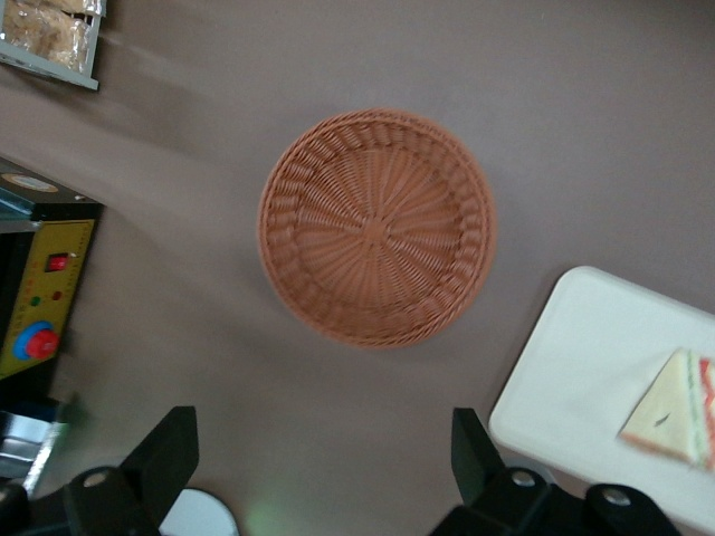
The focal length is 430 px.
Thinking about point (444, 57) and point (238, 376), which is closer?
point (444, 57)

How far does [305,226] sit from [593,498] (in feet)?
1.701

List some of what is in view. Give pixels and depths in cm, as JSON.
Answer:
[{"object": "sandwich", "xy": [674, 408], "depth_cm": 55.7}, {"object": "tray", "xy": [581, 357], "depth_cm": 57.3}, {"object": "basket", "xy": [377, 227], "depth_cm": 57.2}, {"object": "red button", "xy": [43, 344], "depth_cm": 61.0}]

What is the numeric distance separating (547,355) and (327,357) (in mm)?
301

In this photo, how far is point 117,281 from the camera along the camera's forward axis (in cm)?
64.6

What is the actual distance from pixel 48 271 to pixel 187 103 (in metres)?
0.292

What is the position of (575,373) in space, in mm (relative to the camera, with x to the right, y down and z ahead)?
(288, 134, 577)

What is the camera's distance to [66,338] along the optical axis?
67.1cm

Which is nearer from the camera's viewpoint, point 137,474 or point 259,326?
point 137,474

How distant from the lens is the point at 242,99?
581mm

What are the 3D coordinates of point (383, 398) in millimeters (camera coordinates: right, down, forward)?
(33, 178, 620)

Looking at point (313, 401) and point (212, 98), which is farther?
point (313, 401)

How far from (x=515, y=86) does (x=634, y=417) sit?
460mm

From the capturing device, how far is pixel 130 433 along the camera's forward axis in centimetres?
68.3

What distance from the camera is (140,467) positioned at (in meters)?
0.112

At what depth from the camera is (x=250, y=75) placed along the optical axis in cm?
57.5

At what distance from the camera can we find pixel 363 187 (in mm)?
565

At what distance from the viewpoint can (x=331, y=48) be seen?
556 millimetres
